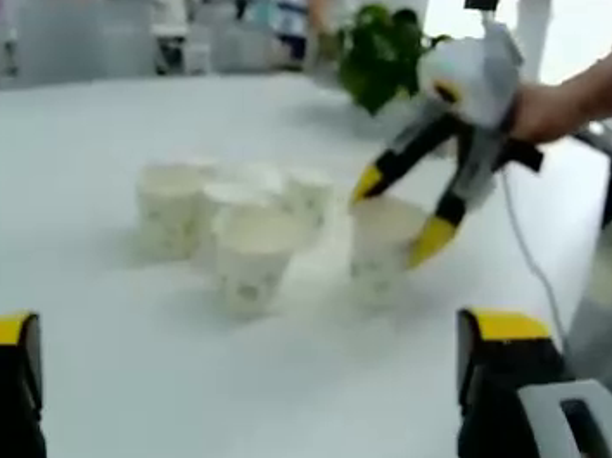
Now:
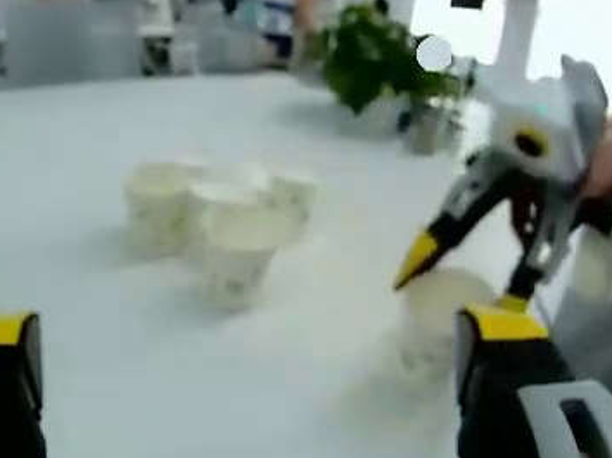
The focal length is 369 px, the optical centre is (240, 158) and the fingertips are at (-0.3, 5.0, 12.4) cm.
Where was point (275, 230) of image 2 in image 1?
[290, 234]
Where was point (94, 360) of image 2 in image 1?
[100, 360]
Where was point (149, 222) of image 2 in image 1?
[160, 223]
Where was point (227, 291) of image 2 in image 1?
[239, 295]
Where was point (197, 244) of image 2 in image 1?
[209, 246]
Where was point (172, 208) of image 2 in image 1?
[184, 209]
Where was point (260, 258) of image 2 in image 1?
[274, 262]
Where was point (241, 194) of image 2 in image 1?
[254, 195]
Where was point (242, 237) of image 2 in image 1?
[255, 240]
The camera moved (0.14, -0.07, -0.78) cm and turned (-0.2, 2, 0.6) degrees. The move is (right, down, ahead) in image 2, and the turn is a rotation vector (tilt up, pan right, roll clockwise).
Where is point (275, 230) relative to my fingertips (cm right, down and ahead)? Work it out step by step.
Same point in image 1: (290, 234)
Lens distortion: small
With the camera's turn undone = (290, 234) rotated by (0.2, -2, -0.6) degrees = (278, 232)
Shift in x = 278 - 275 = 3 px, too small to triangulate
Depth by eye ≈ 31.6 cm
Right of the camera = (x - centre x) × depth / focal length = (275 - 240) × 31.6 / 369 = 3.0 cm
Down from the camera = (y - centre y) × depth / focal length = (230 - 158) × 31.6 / 369 = 6.2 cm
From the fingertips = (right, down, depth) - fingertips = (3.0, 6.2, 31.6) - (-0.3, 5.0, 12.4) = (3.3, 1.2, 19.2) cm
Between the fingers? no
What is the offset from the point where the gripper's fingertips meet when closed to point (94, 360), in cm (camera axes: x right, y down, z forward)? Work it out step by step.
Same point in image 1: (100, 360)
Lens distortion: too large to triangulate
Depth by eye ≈ 24.6 cm
Right of the camera ≈ -11.7 cm
Down from the camera ≈ 16.1 cm
From the fingertips = (right, down, depth) - fingertips = (-11.7, 16.1, 24.6) - (-0.3, 5.0, 12.4) = (-11.4, 11.1, 12.2) cm
Between the fingers? no
